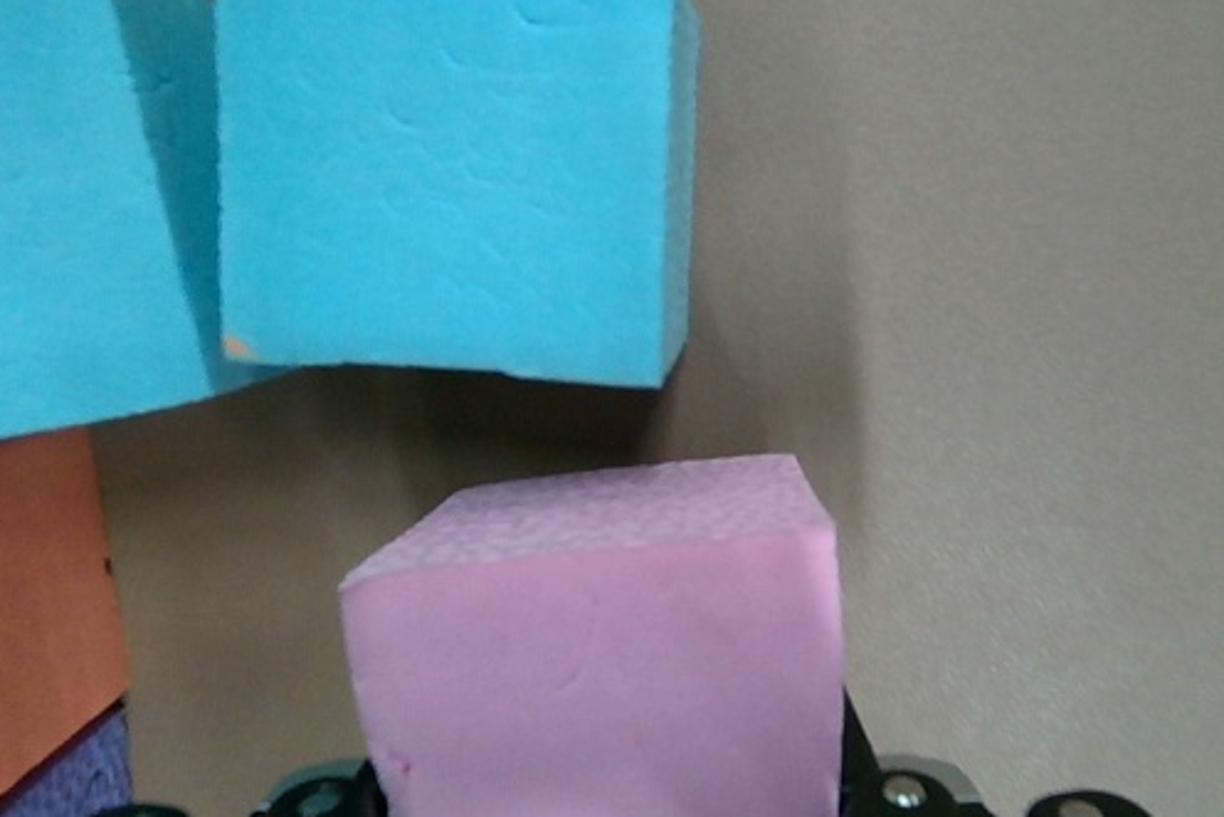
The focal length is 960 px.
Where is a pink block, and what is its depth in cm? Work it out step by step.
Location: (598, 655)
Edges: (363, 725), (841, 691)
Size in pixels = sqrt((841 - 363)^2 + (725 - 691)^2) = 479 px
Physical size ≈ 5.8 cm
Depth = focal length * physical size / size in pixels = 960 * 5.8 / 479 = 11.6 cm
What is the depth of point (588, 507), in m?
0.147
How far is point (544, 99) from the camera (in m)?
0.123
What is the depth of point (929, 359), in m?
0.184
